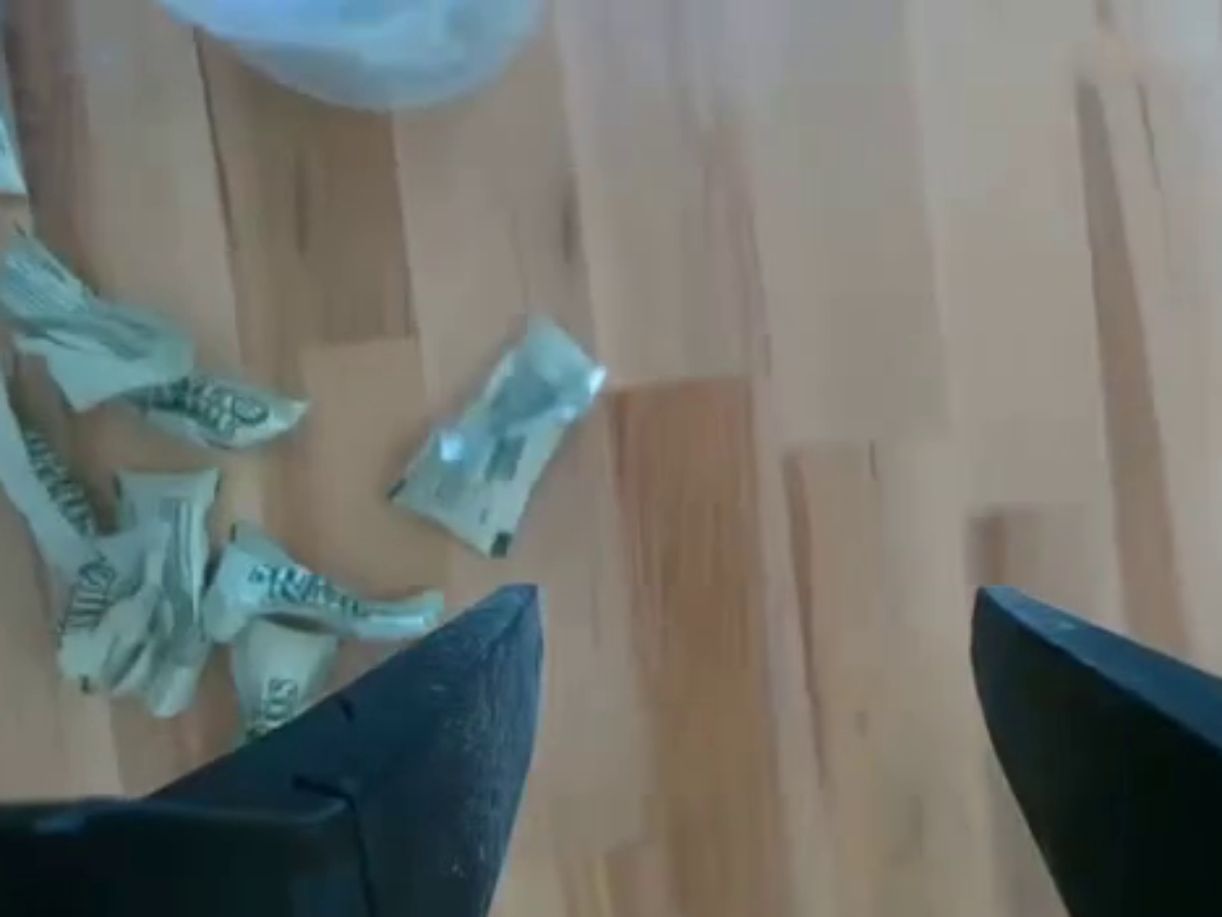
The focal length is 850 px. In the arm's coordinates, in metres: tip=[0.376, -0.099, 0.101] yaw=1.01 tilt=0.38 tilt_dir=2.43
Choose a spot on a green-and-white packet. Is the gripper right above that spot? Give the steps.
Green-and-white packet: pixel (265, 586)
Spot straight below the gripper: (696, 549)
Offset right in the picture ≈ -0.103 m
Offset up in the picture ≈ -0.007 m
Picture right, in the arm's axes = (cos(yaw), sin(yaw)) = (cos(1.01), sin(1.01)) = (0.532, 0.847)
Picture up, in the arm's axes = (-sin(yaw), cos(yaw)) = (-0.847, 0.532)
Move = offset right × picture right + offset up × picture up = -0.103 × (0.532, 0.847) + (-0.007) × (-0.847, 0.532) = (-0.049, -0.091) m
Target = tip + move = (0.376, -0.099) + (-0.049, -0.091) = (0.327, -0.190) m
Length of the move = √((-0.049)² + (-0.091)²) = 0.103 m
Lined up (within 0.02 m)? 0.103 ≥ 0.02, so no
